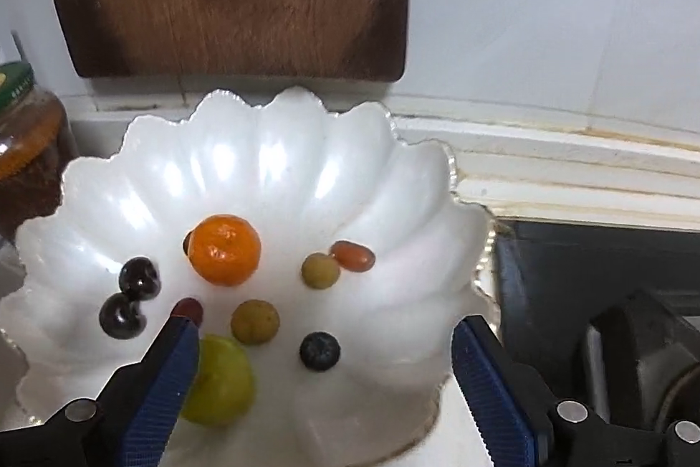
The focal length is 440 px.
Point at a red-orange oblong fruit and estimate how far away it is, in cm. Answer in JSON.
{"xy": [352, 257], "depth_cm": 27.2}
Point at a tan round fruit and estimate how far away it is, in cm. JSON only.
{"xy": [256, 321], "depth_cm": 23.8}
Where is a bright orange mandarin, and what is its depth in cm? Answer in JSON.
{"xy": [225, 249], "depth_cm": 26.1}
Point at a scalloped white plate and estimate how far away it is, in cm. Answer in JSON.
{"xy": [390, 195], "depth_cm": 29.8}
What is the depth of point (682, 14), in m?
0.223
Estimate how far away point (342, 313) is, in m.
0.261
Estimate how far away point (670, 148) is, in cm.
29.8
